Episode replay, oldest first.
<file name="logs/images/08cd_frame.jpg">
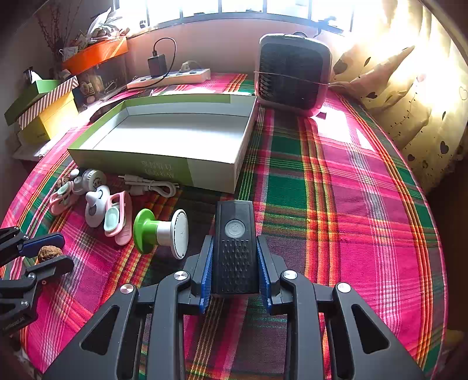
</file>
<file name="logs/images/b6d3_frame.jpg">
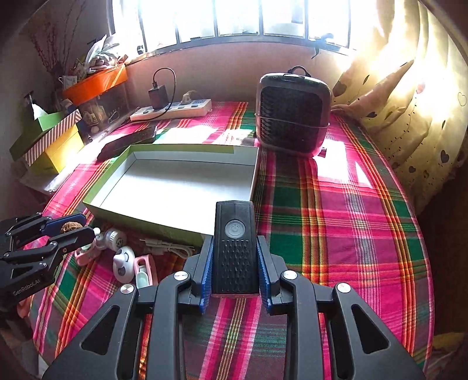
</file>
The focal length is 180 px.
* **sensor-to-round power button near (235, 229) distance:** 11.1 cm
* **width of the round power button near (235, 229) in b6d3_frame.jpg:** 1.3 cm
